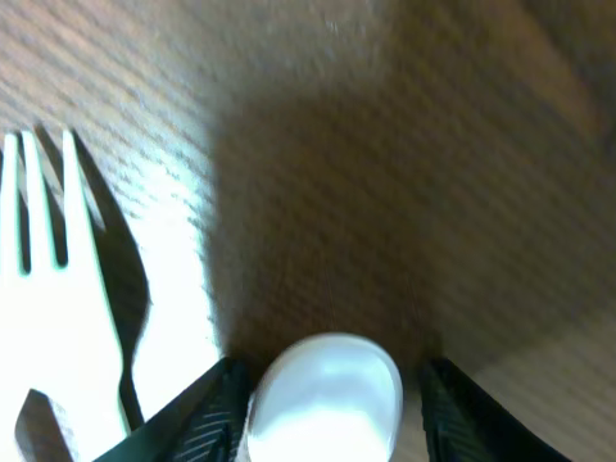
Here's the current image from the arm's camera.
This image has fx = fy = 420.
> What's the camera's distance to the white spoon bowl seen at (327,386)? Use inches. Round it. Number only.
3
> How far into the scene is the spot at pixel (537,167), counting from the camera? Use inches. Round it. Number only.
3
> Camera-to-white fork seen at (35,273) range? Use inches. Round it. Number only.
3
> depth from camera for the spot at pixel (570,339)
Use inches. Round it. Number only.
4
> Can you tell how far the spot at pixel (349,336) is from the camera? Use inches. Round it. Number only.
4
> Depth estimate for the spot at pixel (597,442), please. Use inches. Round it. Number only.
4
